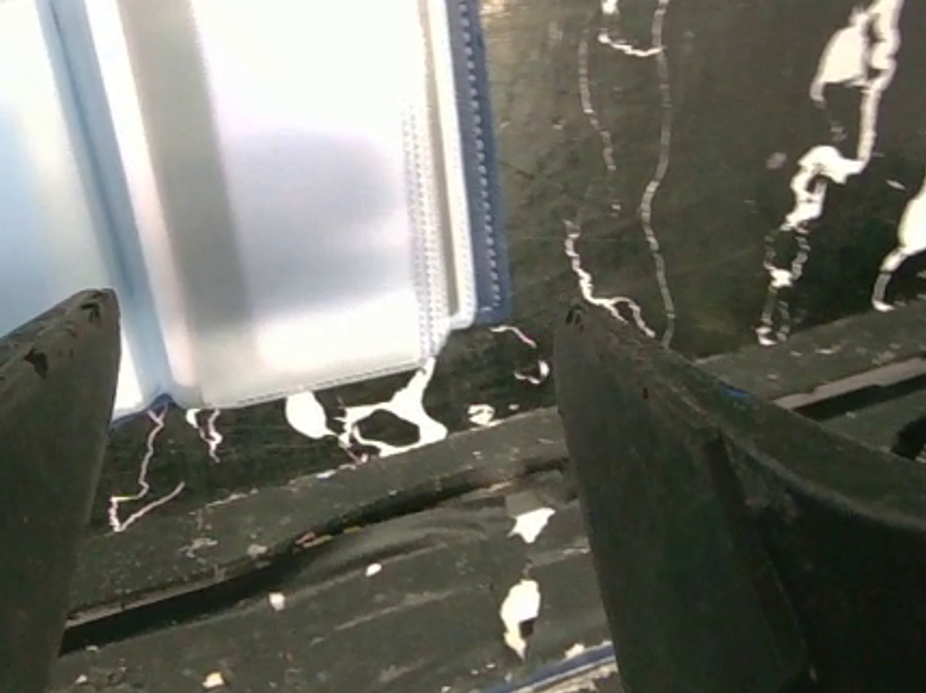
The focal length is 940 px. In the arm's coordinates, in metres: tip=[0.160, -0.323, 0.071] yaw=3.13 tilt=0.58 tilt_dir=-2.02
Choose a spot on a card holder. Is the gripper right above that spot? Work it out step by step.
Card holder: pixel (151, 104)
Where the gripper would land: (282, 233)
Offset right in the picture ≈ -0.023 m
Offset up in the picture ≈ 0.027 m
Picture right, in the arm's axes = (cos(yaw), sin(yaw)) = (cos(3.13), sin(3.13)) = (-1.000, 0.012)
Picture up, in the arm's axes = (-sin(yaw), cos(yaw)) = (-0.012, -1.000)
Move = offset right * picture right + offset up * picture up = -0.023 * (-1.000, 0.012) + 0.027 * (-0.012, -1.000) = (0.023, -0.027) m
Target = tip + move = (0.160, -0.323) + (0.023, -0.027) = (0.183, -0.350) m
Distance to move = sqrt(0.023^2 + (-0.027)^2) = 0.035 m
Lined up (within 0.02 m)? 0.035 >= 0.02, so no
